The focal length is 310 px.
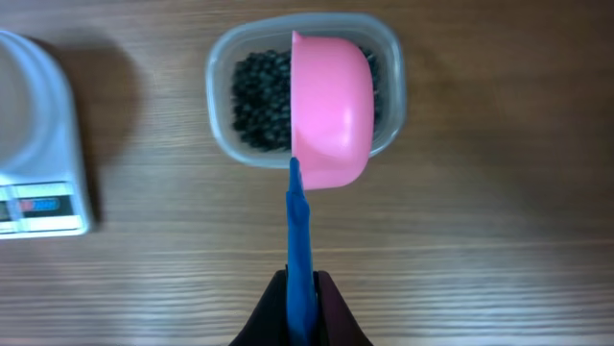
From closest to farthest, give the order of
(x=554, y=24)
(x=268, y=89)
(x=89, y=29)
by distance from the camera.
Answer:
1. (x=268, y=89)
2. (x=554, y=24)
3. (x=89, y=29)

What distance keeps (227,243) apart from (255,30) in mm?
221

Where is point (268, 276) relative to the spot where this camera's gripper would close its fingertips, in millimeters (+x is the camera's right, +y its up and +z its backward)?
(-40, -81, -254)

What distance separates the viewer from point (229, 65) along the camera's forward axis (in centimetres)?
26.9

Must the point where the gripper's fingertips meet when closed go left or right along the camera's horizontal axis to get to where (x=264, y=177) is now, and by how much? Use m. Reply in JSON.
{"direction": "left", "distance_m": 0.042}

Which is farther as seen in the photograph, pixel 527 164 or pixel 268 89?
pixel 527 164

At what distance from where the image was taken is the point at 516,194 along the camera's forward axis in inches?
12.66

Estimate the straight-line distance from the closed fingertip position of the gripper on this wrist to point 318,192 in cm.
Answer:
24.1

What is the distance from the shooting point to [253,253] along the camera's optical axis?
1.135ft

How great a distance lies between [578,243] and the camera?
32.3 cm

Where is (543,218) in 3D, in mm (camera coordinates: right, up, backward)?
(251, -48, -323)

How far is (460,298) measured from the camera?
338 mm

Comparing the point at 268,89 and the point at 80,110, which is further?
the point at 80,110

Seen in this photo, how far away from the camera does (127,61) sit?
33.1 cm

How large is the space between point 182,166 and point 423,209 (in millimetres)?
264

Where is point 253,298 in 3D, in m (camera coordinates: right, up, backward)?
(-0.057, -0.143, -0.352)

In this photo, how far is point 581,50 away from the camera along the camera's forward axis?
303 millimetres

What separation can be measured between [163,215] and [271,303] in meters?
0.315

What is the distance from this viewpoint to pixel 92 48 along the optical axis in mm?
331

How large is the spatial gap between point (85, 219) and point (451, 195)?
0.395 metres

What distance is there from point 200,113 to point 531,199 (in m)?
0.359

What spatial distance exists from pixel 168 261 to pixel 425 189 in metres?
0.296

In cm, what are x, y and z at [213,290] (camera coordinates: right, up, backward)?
(-10.3, -13.5, -35.4)

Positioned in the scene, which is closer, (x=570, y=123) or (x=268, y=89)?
(x=268, y=89)

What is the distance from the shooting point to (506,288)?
0.333 metres

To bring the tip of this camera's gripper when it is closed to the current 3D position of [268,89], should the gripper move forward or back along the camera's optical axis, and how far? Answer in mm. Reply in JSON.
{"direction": "forward", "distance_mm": 179}

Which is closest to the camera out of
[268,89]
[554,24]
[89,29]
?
[268,89]
